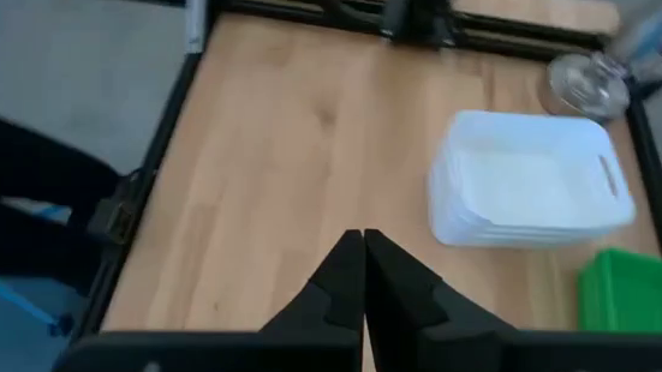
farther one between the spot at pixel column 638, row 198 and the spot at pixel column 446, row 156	the spot at pixel column 638, row 198
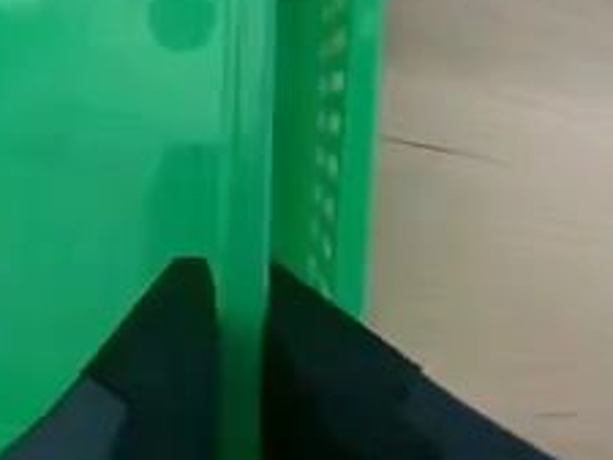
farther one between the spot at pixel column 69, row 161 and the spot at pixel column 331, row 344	the spot at pixel column 69, row 161
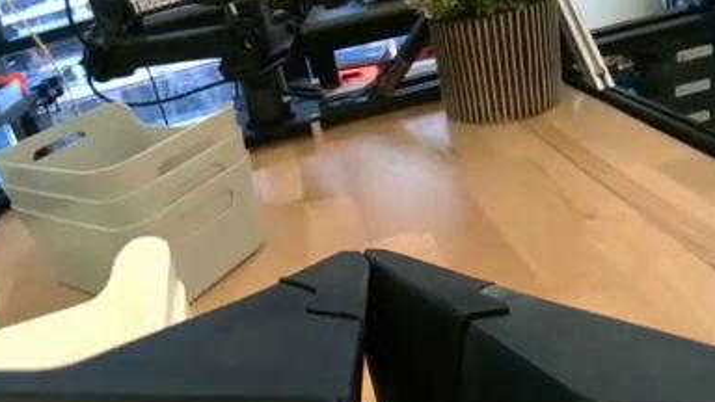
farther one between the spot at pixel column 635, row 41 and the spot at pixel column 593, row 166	the spot at pixel column 635, row 41
